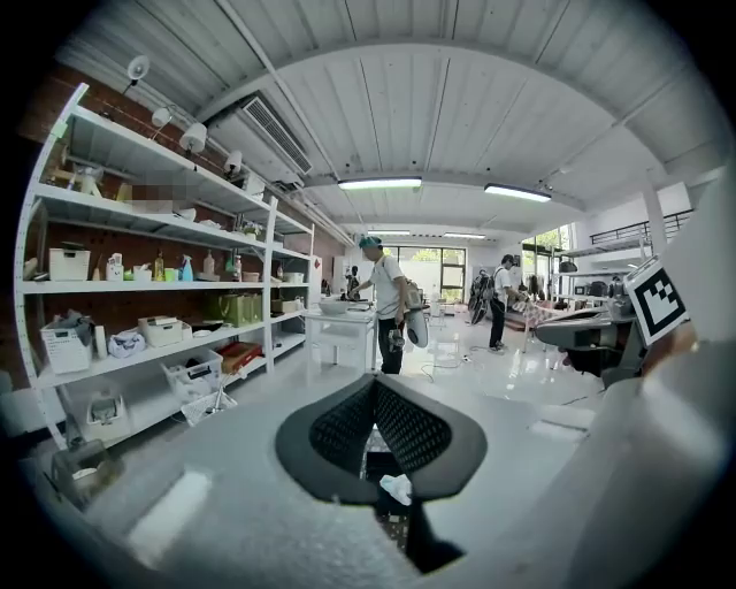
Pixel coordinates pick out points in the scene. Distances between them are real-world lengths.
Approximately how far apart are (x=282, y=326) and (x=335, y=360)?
52.14 inches

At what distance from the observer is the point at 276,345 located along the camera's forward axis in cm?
206.4

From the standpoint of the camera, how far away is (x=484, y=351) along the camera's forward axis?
8.440ft

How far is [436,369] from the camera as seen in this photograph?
203.9cm

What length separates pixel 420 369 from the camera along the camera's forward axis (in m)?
2.054

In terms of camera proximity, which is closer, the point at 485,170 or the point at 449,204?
the point at 485,170

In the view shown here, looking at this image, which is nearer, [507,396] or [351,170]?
[507,396]

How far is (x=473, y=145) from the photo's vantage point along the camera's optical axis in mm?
1652

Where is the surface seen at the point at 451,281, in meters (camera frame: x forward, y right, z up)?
(4.667, 2.285, 0.248)

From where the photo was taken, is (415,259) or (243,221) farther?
(415,259)

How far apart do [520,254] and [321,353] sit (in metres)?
6.756

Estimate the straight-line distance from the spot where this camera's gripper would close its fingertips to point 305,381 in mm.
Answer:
1952

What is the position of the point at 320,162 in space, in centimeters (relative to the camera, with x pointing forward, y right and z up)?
(227.0, -77.2, 195.5)

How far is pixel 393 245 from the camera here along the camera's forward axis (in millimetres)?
4785

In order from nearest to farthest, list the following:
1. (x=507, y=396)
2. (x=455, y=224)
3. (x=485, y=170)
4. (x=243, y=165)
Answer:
(x=507, y=396)
(x=243, y=165)
(x=485, y=170)
(x=455, y=224)

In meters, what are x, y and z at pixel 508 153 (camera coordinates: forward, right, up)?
(1.586, 1.844, 1.825)

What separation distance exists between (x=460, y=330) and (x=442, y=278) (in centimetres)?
153.1

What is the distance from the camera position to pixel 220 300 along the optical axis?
1359mm

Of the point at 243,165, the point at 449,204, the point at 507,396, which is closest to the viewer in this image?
the point at 507,396

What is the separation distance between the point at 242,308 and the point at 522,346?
172.17 inches

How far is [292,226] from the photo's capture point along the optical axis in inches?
88.50

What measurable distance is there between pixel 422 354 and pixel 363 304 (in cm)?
144.2

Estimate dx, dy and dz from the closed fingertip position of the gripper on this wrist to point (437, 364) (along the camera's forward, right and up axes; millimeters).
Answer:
(2106, 917, -974)

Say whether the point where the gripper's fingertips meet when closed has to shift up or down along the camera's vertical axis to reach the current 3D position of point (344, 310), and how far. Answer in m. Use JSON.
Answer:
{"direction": "down", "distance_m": 0.128}

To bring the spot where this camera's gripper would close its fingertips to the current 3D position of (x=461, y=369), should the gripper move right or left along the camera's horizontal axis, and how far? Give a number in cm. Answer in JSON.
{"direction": "right", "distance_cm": 117.6}

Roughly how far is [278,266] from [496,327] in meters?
3.844

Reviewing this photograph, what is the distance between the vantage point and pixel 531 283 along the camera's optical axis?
16.563ft
